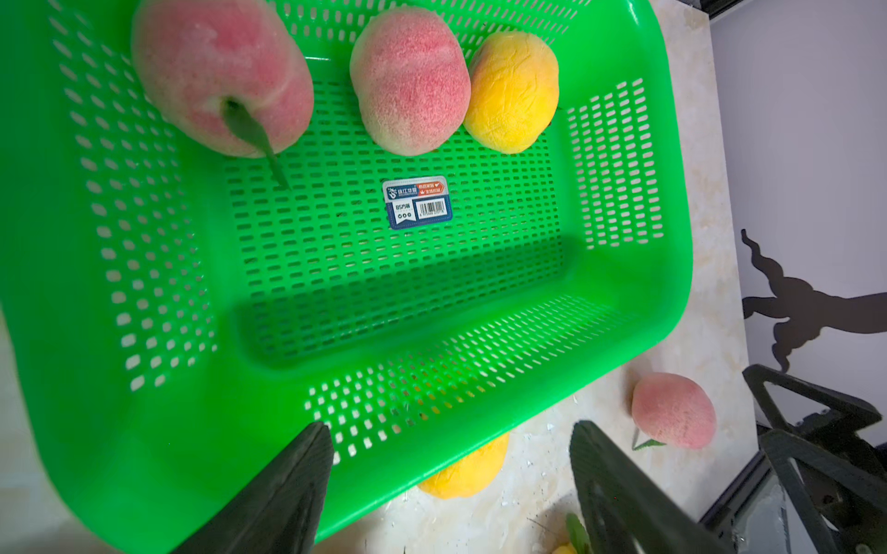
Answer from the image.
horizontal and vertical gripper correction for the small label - left: 0.022 metres, then up: 0.025 metres
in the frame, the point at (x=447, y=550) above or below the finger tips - below
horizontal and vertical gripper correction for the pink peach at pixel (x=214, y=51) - left: 0.093 metres, then up: 0.105 metres
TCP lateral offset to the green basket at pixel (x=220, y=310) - left: 0.126 metres
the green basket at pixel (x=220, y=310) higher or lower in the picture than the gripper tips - higher
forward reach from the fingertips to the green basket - 0.082 metres
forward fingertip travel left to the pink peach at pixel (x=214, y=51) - 0.085 metres
